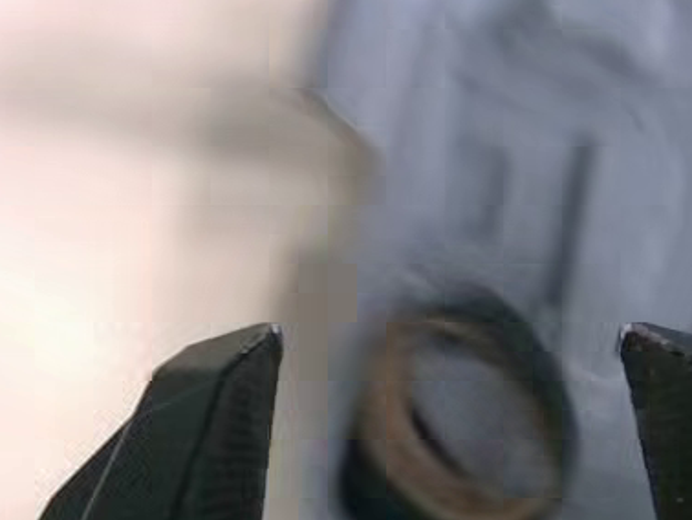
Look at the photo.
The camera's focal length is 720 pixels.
Q1. camera to the tape roll at (462, 427) distance pls
[a] 0.089m
[b] 0.141m
A1. b

Q2. Tell me which of the surface at (447, 271) and the surface at (165, 455) is more distant from the lens.
[a] the surface at (447, 271)
[b] the surface at (165, 455)
A2. a

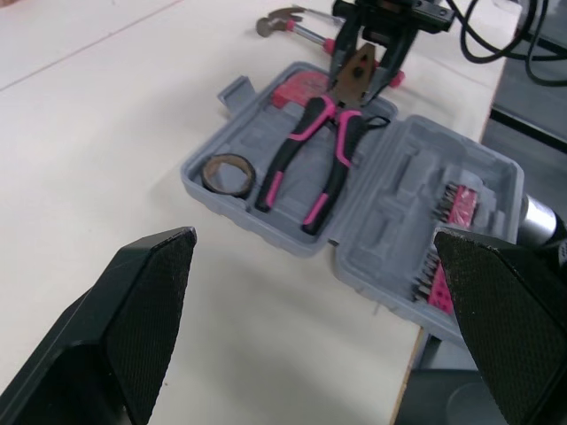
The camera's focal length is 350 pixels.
Q3. camera to the red tape measure at (296, 88) distance pls
[a] 0.161m
[b] 0.338m
A3. b

Q4. Tell me which of the surface at (380, 239) and the surface at (255, 371) is more distant from the lens.
[a] the surface at (380, 239)
[b] the surface at (255, 371)
A4. a

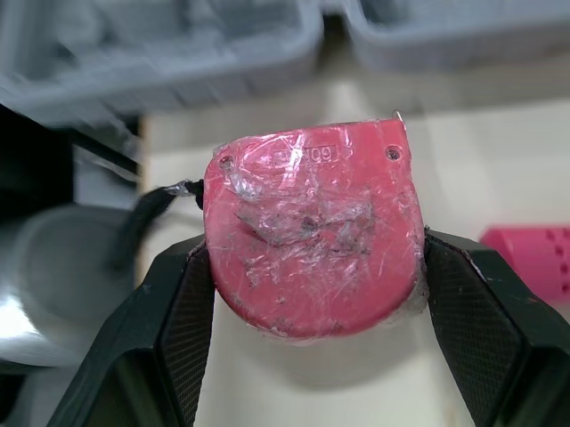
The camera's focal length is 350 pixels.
Q5. camera to the tape measure at (314, 237) distance pls
[a] 0.054m
[b] 0.088m
A5. b

Q6. Tell me which of the surface at (401, 288) and the surface at (113, 36) is more distant from the lens.
[a] the surface at (401, 288)
[b] the surface at (113, 36)
A6. b

